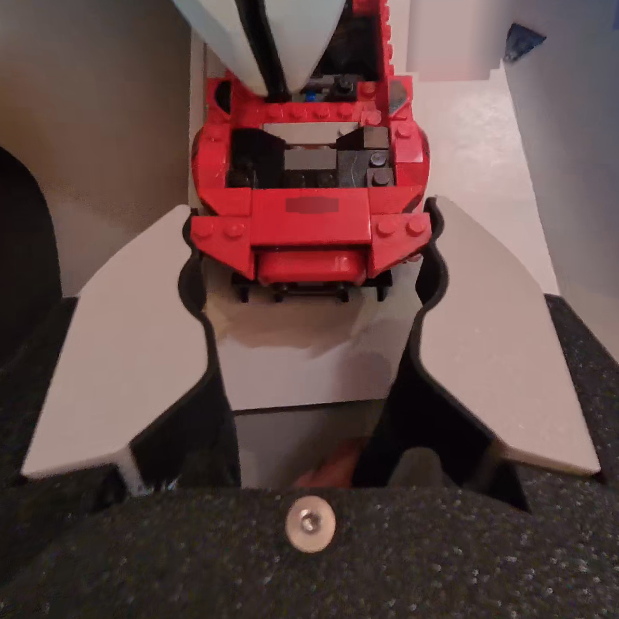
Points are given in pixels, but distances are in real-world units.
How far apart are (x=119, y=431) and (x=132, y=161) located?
0.12m

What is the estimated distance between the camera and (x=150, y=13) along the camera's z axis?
159 millimetres

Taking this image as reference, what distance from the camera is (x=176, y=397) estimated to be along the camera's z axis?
7.2 centimetres

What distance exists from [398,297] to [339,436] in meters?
0.05

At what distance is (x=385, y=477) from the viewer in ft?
0.44

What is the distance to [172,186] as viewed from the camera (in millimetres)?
150

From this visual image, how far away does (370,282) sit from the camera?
134 millimetres

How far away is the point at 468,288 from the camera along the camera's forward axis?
90 mm

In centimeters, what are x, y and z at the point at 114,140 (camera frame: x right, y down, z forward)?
(-7.5, -6.5, 15.2)

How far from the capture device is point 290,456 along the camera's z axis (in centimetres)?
14.1

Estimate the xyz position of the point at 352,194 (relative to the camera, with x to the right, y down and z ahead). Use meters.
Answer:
(0.012, -0.032, 0.112)

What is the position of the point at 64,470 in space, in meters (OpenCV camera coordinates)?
(-0.034, 0.022, 0.065)

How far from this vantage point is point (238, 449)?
0.462 feet

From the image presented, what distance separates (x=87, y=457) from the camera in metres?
0.07
